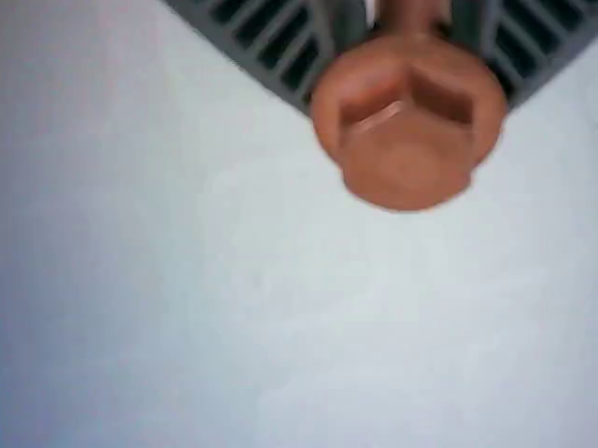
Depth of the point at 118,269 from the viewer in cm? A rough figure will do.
about 29 cm
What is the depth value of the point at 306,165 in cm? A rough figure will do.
about 28 cm
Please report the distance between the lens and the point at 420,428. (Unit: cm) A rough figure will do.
about 29 cm
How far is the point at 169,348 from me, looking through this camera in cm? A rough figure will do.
about 29 cm
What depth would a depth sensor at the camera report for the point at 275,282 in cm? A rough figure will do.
about 29 cm
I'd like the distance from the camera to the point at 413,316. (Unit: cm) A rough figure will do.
about 29 cm
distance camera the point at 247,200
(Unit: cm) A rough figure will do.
about 29 cm
